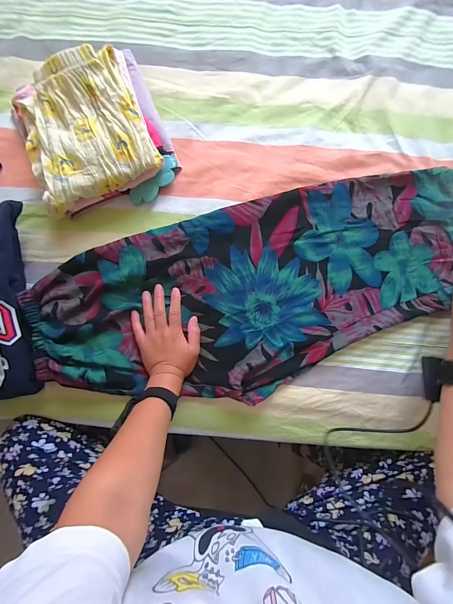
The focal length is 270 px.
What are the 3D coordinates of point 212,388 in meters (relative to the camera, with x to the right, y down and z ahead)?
(-0.023, 0.152, 0.485)

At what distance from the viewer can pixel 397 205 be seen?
48.0 centimetres

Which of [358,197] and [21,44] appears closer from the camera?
[358,197]

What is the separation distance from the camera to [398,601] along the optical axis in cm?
21.0

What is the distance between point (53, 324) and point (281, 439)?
454 millimetres

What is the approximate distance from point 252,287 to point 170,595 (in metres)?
0.394

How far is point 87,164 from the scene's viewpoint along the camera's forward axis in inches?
18.25

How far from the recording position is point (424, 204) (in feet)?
1.545

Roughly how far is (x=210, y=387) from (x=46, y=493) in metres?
0.309

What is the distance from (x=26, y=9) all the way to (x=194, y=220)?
0.536 meters

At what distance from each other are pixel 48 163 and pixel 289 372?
0.547 metres

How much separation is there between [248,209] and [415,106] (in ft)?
1.180

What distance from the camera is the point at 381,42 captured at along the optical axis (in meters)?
0.494

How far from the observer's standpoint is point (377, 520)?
0.441 meters

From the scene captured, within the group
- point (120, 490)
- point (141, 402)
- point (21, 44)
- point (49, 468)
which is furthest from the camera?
point (21, 44)

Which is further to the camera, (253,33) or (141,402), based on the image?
(253,33)

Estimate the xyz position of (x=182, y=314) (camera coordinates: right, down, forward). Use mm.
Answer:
(-80, 23, 510)

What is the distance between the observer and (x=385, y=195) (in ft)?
1.569

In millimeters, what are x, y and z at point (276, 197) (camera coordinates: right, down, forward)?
(91, -191, 493)

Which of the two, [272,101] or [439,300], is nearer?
[439,300]

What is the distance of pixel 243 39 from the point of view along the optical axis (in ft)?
1.706

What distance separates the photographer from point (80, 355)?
49.0 centimetres

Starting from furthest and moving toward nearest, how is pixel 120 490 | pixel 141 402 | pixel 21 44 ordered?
pixel 21 44, pixel 141 402, pixel 120 490
